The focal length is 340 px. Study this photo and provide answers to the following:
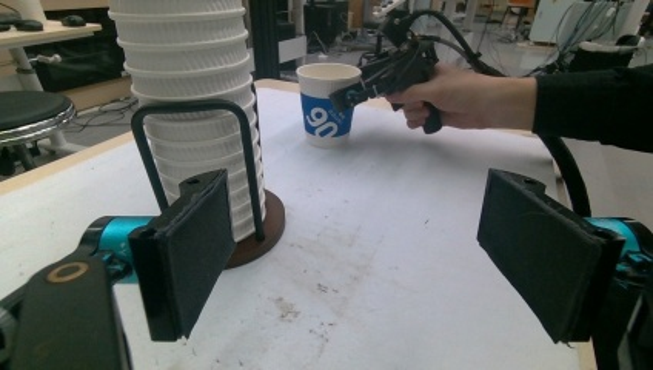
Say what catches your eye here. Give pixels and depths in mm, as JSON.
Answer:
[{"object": "cup", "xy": [327, 105], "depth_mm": 401}]

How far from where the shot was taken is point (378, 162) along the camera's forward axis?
1.336 ft

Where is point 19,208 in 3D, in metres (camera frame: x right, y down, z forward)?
(-0.297, 0.023, 0.320)

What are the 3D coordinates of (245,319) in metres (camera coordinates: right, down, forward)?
(-0.054, 0.089, 0.220)

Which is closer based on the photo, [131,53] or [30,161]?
[131,53]

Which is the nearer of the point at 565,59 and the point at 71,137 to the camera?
the point at 71,137

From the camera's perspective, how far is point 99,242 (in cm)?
7.9

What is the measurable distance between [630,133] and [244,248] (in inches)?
15.82

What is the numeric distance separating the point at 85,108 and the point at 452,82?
8.936 ft

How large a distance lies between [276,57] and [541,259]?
1.46 meters

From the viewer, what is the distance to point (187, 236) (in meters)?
0.07

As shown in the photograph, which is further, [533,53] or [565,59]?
[533,53]

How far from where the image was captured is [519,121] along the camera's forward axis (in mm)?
369

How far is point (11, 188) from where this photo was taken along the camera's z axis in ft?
1.16

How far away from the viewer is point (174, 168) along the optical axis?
0.22 meters

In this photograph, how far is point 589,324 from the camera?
0.07 metres

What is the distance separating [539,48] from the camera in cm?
428.2

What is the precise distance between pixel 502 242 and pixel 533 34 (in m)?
5.45
